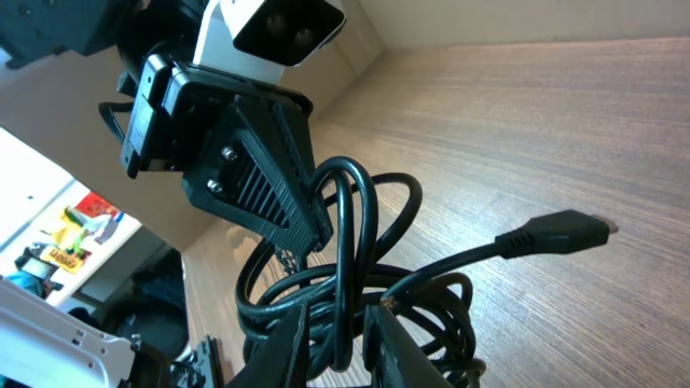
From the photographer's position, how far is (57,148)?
2.380 feet

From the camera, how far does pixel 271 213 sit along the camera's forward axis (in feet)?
0.553

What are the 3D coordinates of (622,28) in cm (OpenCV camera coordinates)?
(38.0, -22.3, 46.8)

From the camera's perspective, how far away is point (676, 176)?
32.3cm

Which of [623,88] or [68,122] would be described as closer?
[623,88]

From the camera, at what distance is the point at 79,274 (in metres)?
1.818

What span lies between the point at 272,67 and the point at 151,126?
69 millimetres

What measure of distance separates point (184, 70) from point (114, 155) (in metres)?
0.762

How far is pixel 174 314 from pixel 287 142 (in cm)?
208.0

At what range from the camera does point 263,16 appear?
0.493 ft

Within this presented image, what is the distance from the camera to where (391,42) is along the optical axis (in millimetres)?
938

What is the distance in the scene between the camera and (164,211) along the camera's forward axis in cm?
85.9

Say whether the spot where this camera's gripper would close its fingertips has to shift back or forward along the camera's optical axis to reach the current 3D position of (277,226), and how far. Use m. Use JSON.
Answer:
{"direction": "forward", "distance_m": 0.070}

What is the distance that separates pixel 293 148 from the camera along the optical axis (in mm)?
174

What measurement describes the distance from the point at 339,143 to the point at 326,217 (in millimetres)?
624

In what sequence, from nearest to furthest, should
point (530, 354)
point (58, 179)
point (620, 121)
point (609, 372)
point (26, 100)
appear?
point (609, 372) < point (530, 354) < point (620, 121) < point (26, 100) < point (58, 179)

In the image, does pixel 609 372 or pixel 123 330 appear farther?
pixel 123 330

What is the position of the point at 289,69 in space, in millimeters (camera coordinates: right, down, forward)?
(-132, -314, 886)

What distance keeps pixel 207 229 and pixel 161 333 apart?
4.332ft

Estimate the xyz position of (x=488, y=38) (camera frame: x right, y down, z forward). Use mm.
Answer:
(282, -297, 665)

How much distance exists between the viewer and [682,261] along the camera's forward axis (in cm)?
28.0

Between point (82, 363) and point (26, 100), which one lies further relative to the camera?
point (26, 100)

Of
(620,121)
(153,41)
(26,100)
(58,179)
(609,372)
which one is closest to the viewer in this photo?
(153,41)

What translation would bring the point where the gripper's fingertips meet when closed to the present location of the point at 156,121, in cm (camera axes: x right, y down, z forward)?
(-8.6, -6.8, 6.7)

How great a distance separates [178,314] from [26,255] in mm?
850

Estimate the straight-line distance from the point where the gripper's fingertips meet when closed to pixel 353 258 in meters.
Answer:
0.023

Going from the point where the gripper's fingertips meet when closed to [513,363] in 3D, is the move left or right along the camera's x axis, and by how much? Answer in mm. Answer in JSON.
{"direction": "right", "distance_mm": 152}
